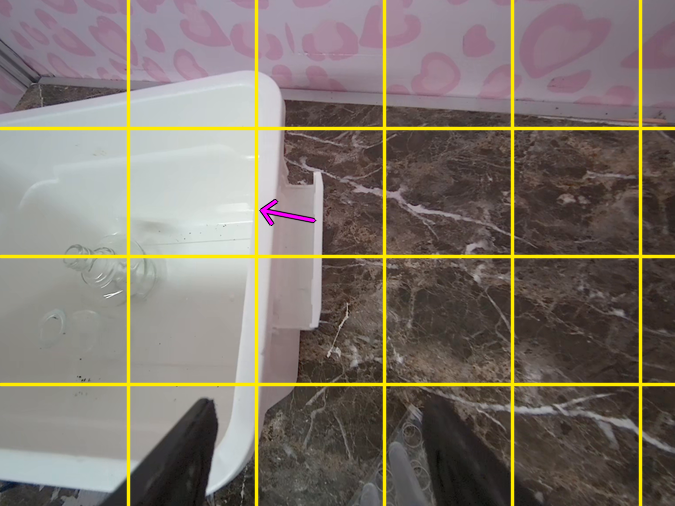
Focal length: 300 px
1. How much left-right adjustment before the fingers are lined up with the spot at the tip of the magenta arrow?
2.9cm left
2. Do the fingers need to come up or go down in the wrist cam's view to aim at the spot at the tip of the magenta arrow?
up
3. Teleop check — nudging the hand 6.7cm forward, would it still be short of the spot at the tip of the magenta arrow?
yes
